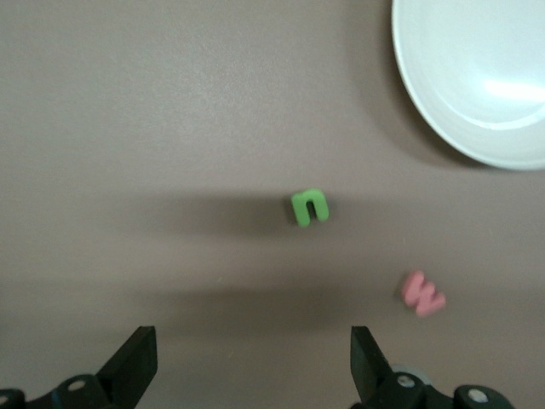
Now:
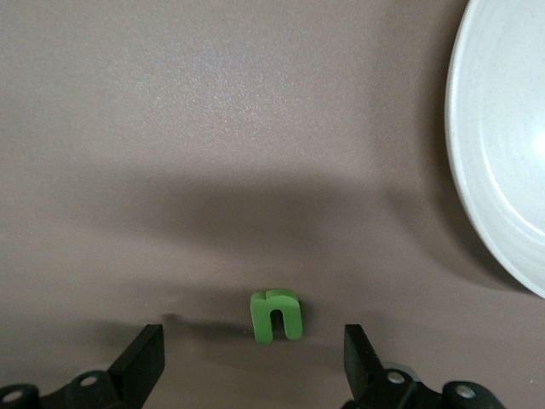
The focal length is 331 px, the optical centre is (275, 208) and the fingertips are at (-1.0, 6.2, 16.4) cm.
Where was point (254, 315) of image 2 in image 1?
[296, 204]
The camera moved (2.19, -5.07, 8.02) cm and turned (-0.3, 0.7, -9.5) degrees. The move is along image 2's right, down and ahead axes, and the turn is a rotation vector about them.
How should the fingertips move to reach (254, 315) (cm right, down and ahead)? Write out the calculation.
Match in image 1: (296, 204)
Lens distortion: small
With the camera's turn undone = (296, 204) rotated by (0.3, -0.7, 9.5) degrees = (292, 205)
Disparity in y = 205 - 315 = -110 px
Pixels from centre = 205 - 208 = -3 px
Depth = (focal length · move down - pixels from centre · move ahead) / disparity = (331 · (-5.07) - (-3) · 8.02) / (-110) = (-1678.17 - (-24.06)) / (-110) = -1654.11 / (-110) = 15.0 cm
Right of the camera = (x - centre x) · depth / focal length = (254 - 275) · 15.0 / 331 = -1.0 cm
Down from the camera = (y - centre y) · depth / focal length = (315 - 208) · 15.0 / 331 = 4.8 cm
From the fingertips = (right, down, depth) - fingertips = (-1.0, 4.8, 15.0) - (-1.0, 6.2, 16.4) = (0.0, -1.4, -1.4) cm
Would the fingertips close on that exact spot? maybe
